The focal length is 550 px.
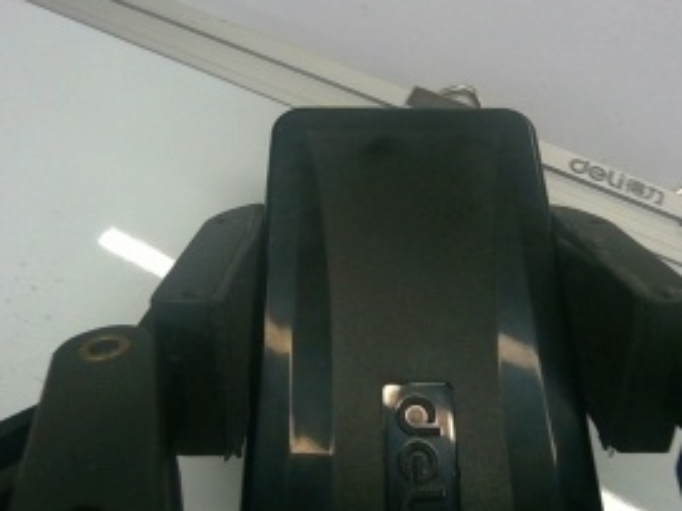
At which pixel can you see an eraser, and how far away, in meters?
(403, 331), 0.076 meters

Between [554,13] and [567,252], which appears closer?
[567,252]

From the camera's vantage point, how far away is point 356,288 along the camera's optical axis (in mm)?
80

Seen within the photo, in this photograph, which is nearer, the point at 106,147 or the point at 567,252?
the point at 567,252

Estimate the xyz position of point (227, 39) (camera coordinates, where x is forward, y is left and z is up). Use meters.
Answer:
(0.141, 0.029, 0.055)

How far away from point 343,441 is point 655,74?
0.15 meters

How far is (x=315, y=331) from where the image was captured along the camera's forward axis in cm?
7.8

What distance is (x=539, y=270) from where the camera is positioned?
83 millimetres

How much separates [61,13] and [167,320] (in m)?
0.12

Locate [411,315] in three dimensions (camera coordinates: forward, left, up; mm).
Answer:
(78, -10, -9)

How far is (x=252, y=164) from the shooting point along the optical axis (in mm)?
131

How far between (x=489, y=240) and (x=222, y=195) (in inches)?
2.67

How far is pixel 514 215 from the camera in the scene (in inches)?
3.39

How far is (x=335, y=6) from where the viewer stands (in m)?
0.17

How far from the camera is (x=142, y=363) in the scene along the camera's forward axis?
65 mm

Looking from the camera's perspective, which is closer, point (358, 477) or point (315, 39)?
point (358, 477)

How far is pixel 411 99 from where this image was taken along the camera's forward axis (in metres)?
0.13

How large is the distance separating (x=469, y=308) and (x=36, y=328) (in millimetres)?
91
